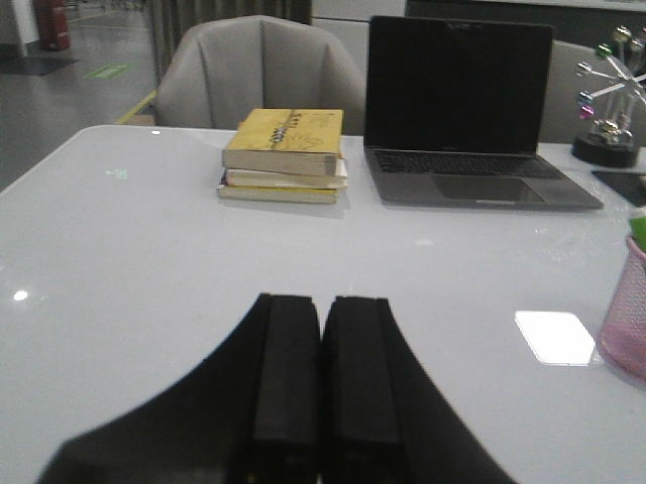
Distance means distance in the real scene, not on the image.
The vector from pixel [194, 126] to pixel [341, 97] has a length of 32.8 cm.
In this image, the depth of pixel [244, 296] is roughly 45.1 cm.
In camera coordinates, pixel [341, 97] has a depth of 109.7 cm.
